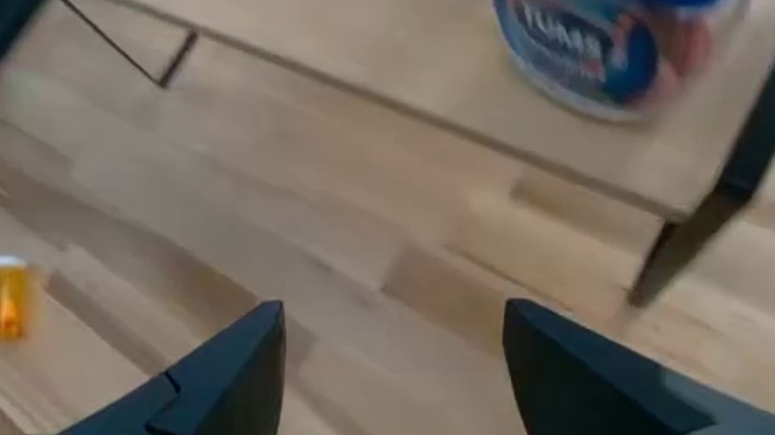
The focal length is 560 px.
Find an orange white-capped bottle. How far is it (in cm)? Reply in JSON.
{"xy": [6, 312], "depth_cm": 43.0}
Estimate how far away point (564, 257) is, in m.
0.332
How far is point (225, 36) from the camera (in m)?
0.271
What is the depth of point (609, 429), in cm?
7.1
